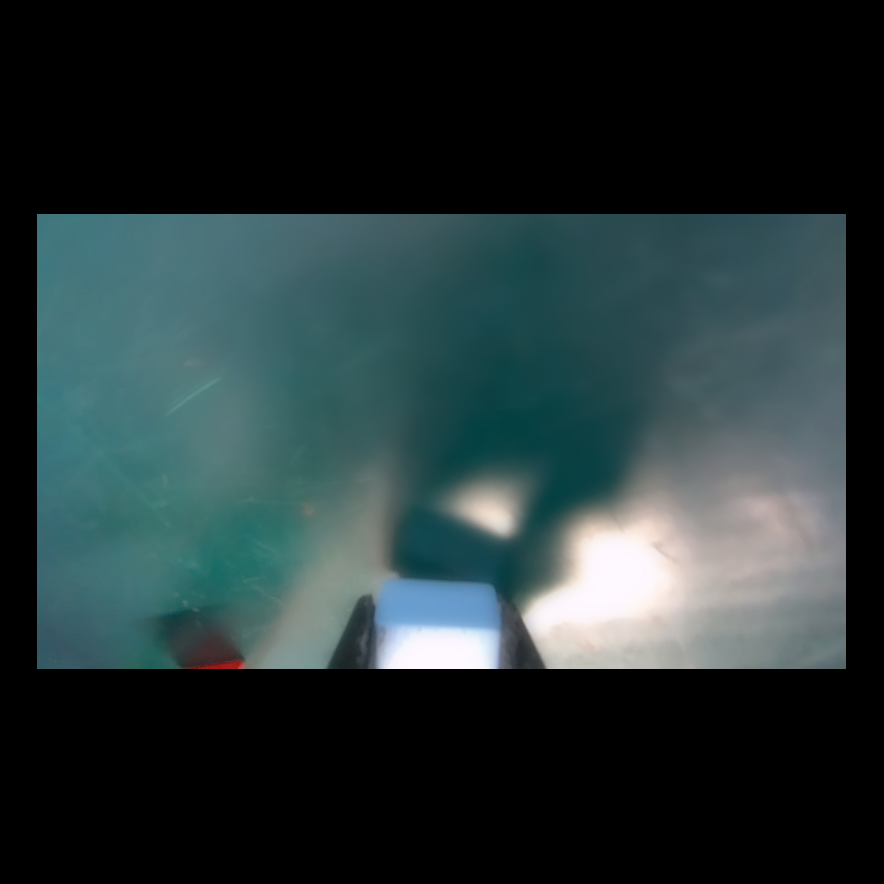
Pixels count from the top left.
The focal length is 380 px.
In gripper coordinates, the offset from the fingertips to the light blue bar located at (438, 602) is 0.0 centimeters to the right, 1.5 centimeters up and 0.1 centimeters back.
